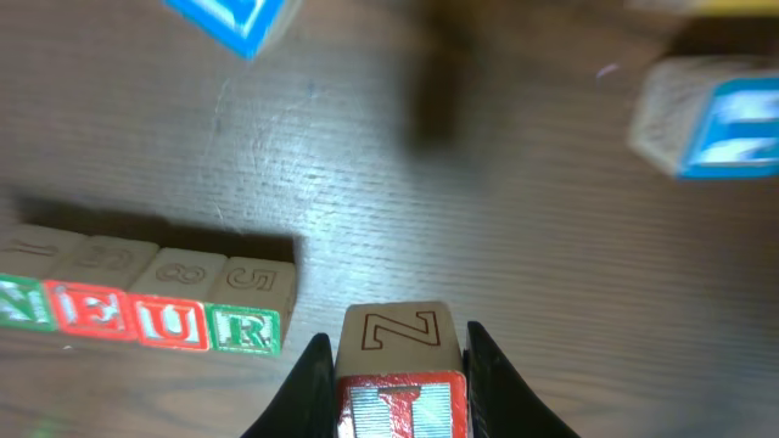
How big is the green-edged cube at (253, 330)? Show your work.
Actual span ~ 2.9 cm
Opposite edges: (209, 326), (280, 333)
Span in pixels = sqrt((280 - 209)**2 + (333 - 326)**2) = 71 px
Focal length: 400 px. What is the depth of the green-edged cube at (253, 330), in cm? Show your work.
Depth = focal length * actual span / span in pixels = 400 * 2.9 / 71 = 16.3 cm
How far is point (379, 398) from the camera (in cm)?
8.7
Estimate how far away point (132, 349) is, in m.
0.215
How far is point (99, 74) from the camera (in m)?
0.138
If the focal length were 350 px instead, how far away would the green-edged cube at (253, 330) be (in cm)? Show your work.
Depth = focal length * actual span / span in pixels = 350 * 2.9 / 71 = 14.3 cm
